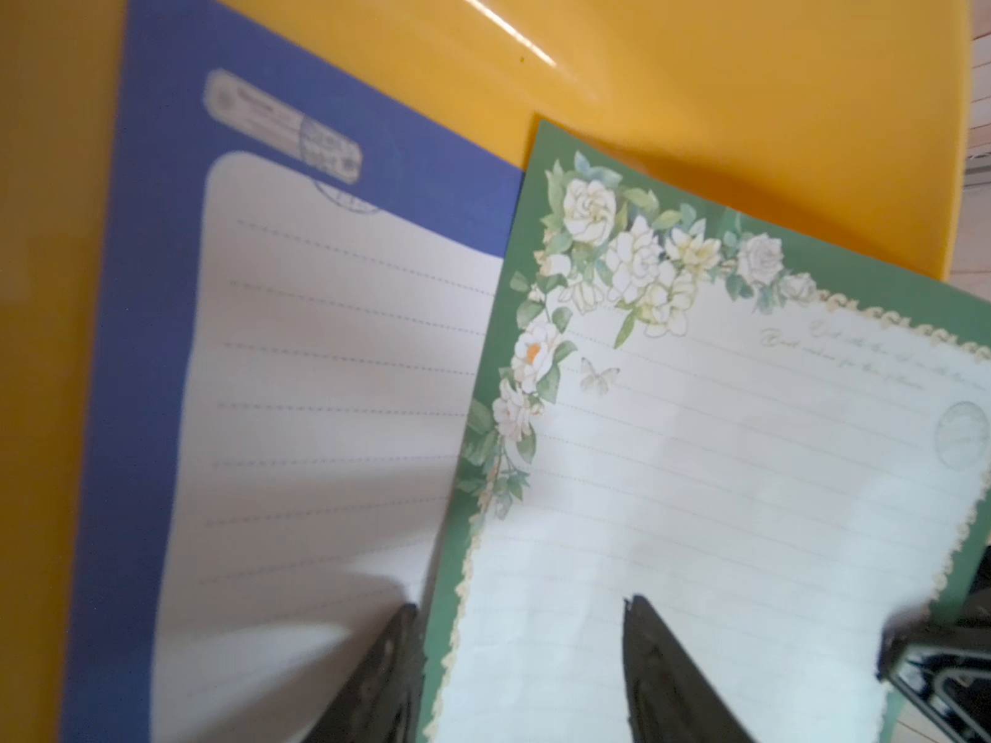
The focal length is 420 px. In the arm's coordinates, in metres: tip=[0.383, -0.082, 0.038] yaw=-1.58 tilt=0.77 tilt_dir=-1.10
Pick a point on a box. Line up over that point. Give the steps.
Box: pixel (680, 83)
Spot straight below the gripper: (498, 595)
Offset right in the picture ≈ 0.042 m
Offset up in the picture ≈ 0.115 m
Picture right, in the arm's axes = (cos(yaw), sin(yaw)) = (cos(-1.58), sin(-1.58)) = (-0.009, -1.000)
Picture up, in the arm's axes = (-sin(yaw), cos(yaw)) = (1.000, -0.009)
Move = offset right × picture right + offset up × picture up = 0.042 × (-0.009, -1.000) + 0.115 × (1.000, -0.009) = (0.115, -0.043) m
New position = tip + move = (0.383, -0.082) + (0.115, -0.043) = (0.498, -0.125) m
Length of the move = √(0.115² + (-0.043)²) = 0.123 m
Lined up before the move (within 0.02 m)? 0.123 ≥ 0.02, so no
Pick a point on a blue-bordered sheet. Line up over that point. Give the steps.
Blue-bordered sheet: pixel (152, 321)
Spot straight below the gripper: (498, 595)
Offset right in the picture ≈ -0.058 m
Offset up in the picture ≈ 0.062 m
Picture right, in the arm's axes = (cos(yaw), sin(yaw)) = (cos(-1.58), sin(-1.58)) = (-0.009, -1.000)
Picture up, in the arm's axes = (-sin(yaw), cos(yaw)) = (1.000, -0.009)
Move = offset right × picture right + offset up × picture up = -0.058 × (-0.009, -1.000) + 0.062 × (1.000, -0.009) = (0.063, 0.057) m
New position = tip + move = (0.383, -0.082) + (0.063, 0.057) = (0.446, -0.025) m
Length of the move = √(0.063² + 0.057²) = 0.085 m
Lined up before the move (within 0.02 m)? 0.085 ≥ 0.02, so no
